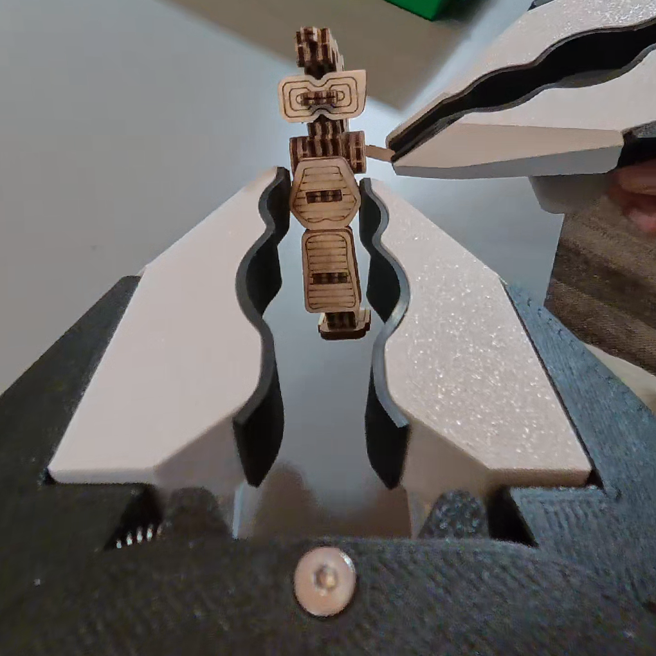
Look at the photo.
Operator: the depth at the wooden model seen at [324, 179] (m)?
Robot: Somewhere near 0.130 m.
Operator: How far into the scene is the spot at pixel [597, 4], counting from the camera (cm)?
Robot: Roughly 14.4 cm.
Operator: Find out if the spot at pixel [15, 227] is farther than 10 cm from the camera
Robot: yep
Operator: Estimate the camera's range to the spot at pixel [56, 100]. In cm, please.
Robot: Maybe 24.2 cm.
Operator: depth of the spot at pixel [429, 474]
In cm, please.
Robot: Looks like 7.5 cm.
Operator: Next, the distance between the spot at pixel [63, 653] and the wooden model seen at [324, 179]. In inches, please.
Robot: Just about 4.1 in.
